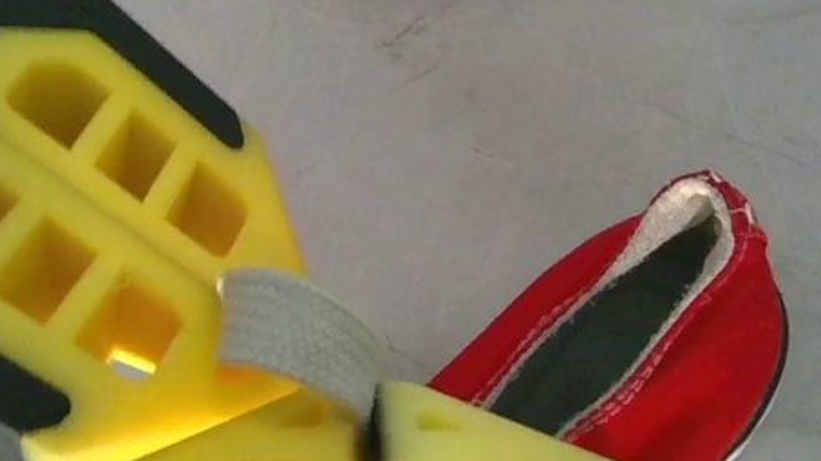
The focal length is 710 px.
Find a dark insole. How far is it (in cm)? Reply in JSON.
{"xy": [594, 348], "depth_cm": 17.2}
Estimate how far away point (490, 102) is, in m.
0.280
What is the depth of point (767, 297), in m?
0.179
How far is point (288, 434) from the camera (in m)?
0.075
